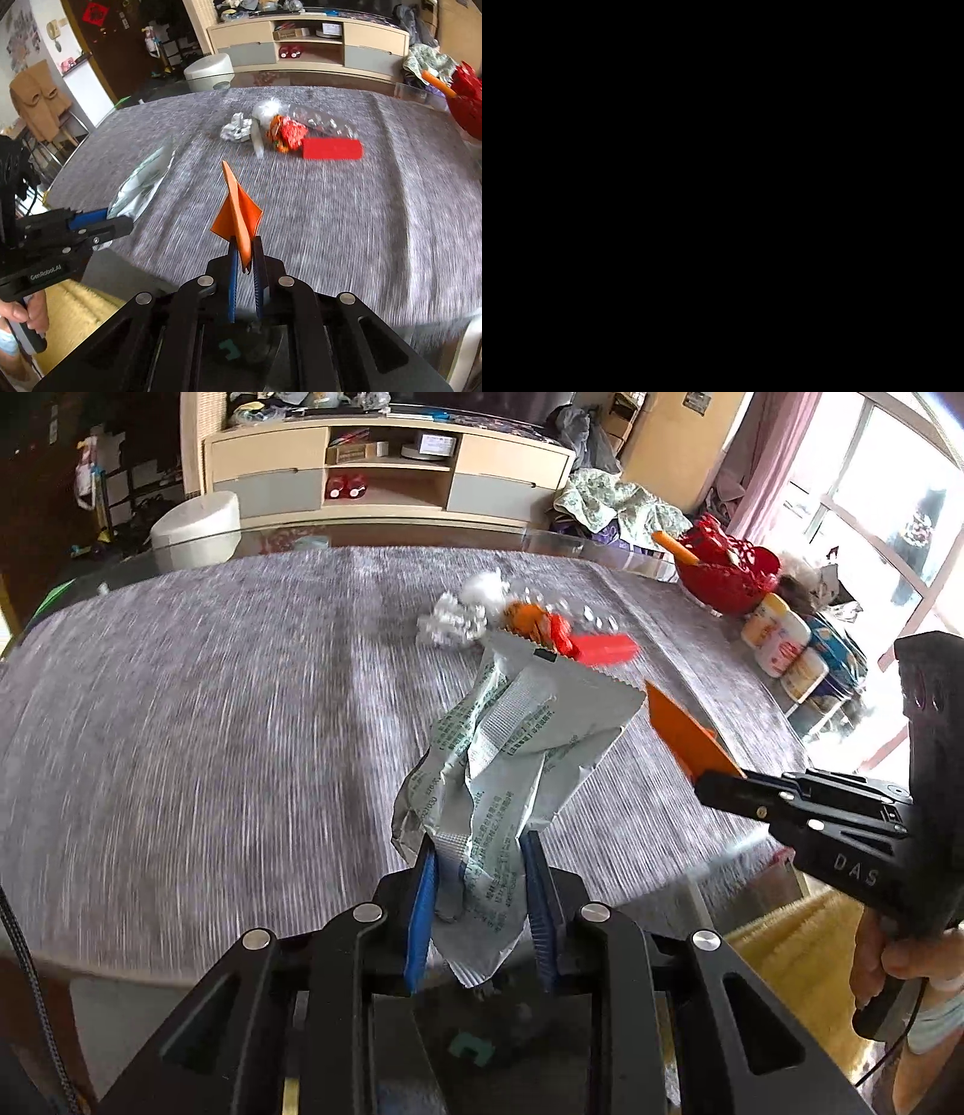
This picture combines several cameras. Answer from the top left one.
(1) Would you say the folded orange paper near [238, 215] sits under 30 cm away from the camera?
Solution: yes
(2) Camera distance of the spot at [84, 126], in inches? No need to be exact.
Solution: 50 in
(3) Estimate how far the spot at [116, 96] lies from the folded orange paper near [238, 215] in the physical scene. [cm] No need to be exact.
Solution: 213 cm
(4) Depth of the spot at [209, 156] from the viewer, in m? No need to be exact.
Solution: 0.28 m
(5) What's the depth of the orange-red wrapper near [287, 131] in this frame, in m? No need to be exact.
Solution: 0.22 m
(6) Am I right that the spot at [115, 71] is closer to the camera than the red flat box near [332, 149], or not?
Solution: no
